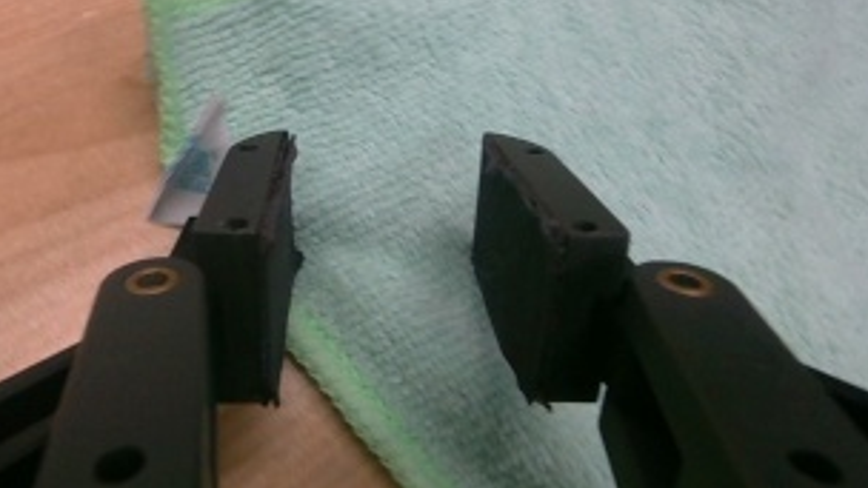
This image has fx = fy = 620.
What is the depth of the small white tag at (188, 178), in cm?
11.1
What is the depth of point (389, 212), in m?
0.117
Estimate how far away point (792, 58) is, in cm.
15.7
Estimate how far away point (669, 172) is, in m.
0.134
